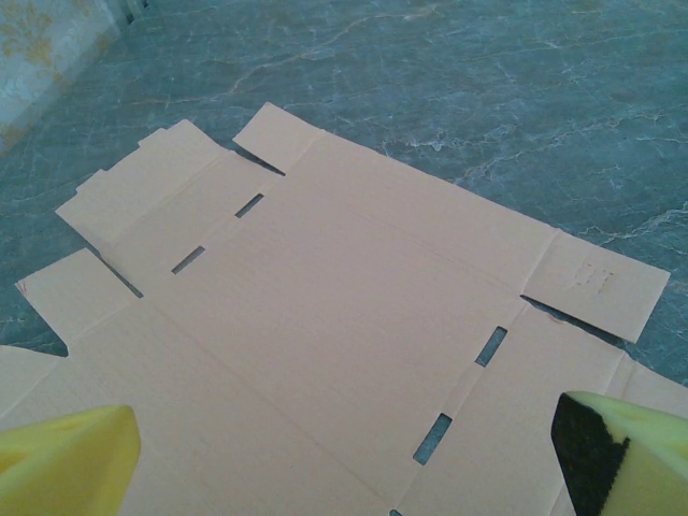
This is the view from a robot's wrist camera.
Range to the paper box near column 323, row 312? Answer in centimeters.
About 19.2 centimeters from the camera.
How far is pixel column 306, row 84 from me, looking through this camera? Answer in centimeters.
About 30.5 centimeters.
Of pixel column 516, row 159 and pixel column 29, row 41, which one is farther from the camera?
Pixel column 29, row 41 is farther.
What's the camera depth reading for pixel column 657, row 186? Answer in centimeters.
Close to 21.4 centimeters.
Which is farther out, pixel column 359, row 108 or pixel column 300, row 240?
Probably pixel column 359, row 108.
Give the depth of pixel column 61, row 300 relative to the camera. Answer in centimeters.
20.6 centimeters, roughly.
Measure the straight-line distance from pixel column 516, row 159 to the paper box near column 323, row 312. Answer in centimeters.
roughly 14.0 centimeters
